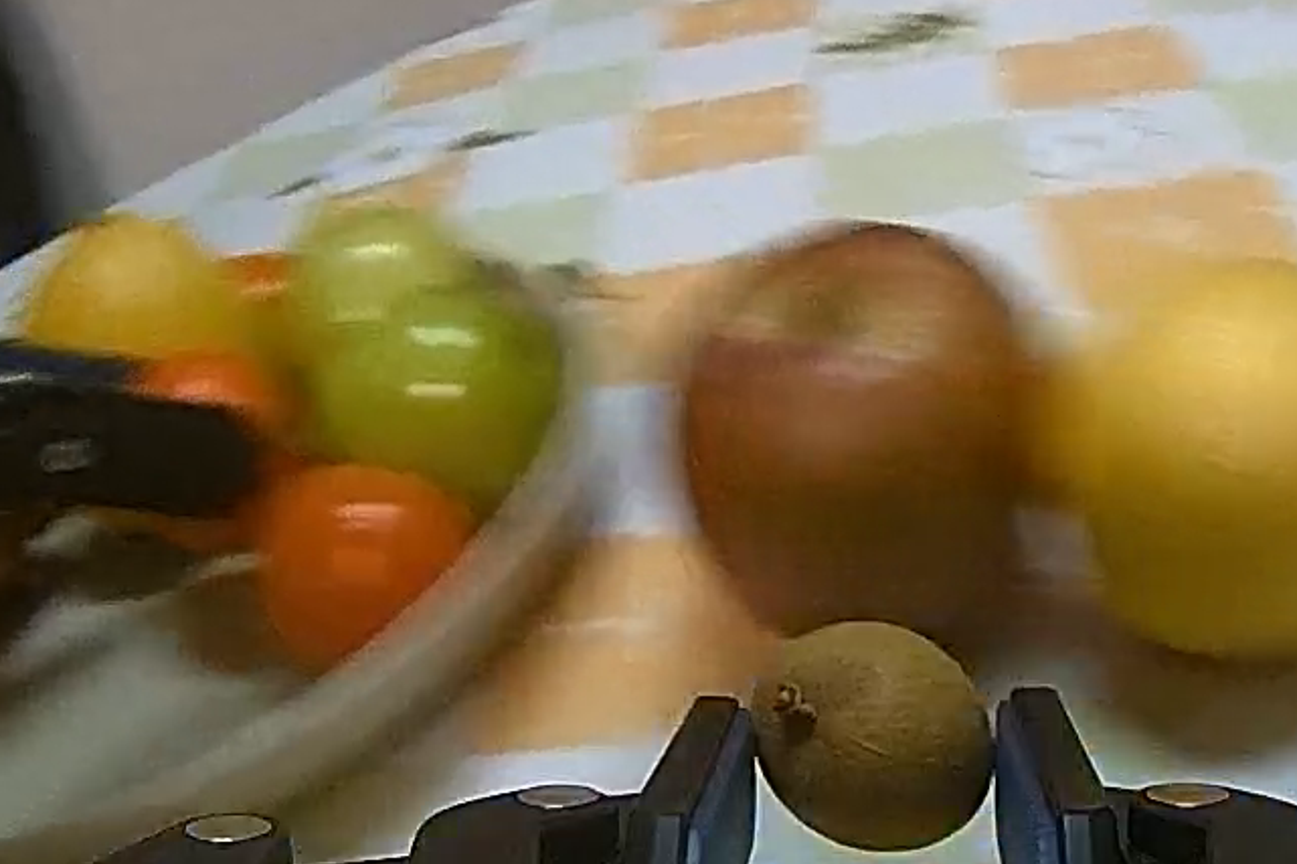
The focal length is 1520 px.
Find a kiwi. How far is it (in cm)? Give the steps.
Pixel: (875, 737)
Edges: (873, 622), (873, 852)
Span in the image = 852 - 622 = 230 px
Real span: about 2.3 cm
Depth = focal length * real span / span in the image = 1520 * 2.3 / 230 = 15.2 cm
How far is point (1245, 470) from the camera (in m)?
0.189
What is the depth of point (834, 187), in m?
0.388
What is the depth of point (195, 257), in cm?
28.5
